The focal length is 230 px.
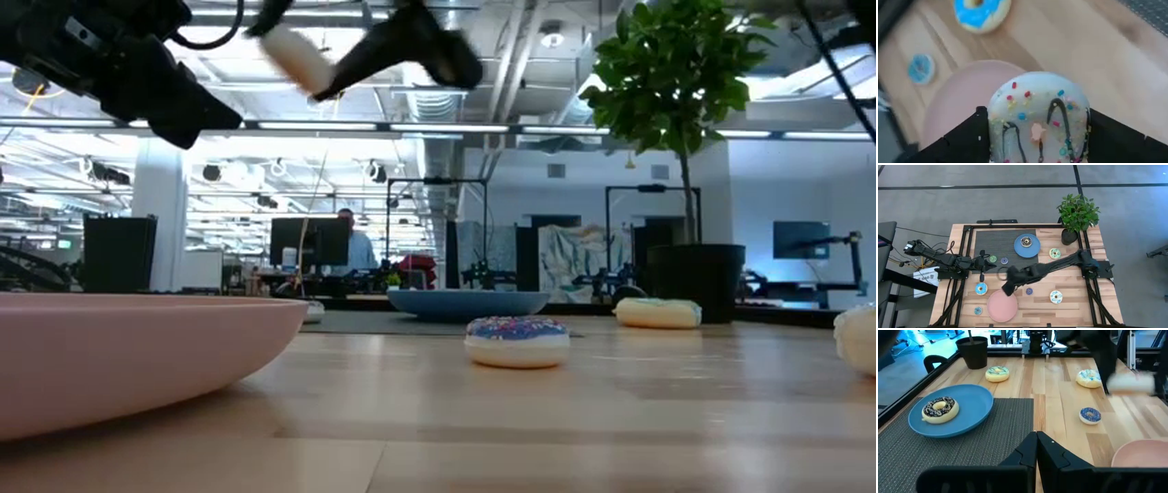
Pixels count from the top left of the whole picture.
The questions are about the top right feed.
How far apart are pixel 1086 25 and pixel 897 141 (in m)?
0.315

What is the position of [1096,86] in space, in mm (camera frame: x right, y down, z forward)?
(75, 5, 246)

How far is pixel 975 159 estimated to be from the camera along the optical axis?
7.6 cm

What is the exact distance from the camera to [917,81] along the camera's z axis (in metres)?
0.329

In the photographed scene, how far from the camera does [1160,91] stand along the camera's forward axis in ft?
0.732

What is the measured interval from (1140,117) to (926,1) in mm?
336

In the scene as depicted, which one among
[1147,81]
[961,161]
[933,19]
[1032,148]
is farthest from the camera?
[933,19]

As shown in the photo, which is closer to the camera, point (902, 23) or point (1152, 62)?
point (1152, 62)

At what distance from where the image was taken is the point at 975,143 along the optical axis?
0.248 ft

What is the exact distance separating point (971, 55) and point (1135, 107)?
20.5 cm

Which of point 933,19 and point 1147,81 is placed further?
point 933,19

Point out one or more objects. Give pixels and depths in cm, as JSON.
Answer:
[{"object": "pink plate", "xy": [952, 110], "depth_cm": 29.8}, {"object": "sprinkled white donut", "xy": [1038, 127], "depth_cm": 9.2}]

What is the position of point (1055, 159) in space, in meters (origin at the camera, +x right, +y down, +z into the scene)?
(0.012, 0.031, 0.093)

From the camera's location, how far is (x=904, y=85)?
0.355 meters

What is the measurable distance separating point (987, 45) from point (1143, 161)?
26.1 centimetres

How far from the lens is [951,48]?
32.8 cm

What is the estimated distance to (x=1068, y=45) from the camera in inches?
10.31

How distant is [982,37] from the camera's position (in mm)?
309
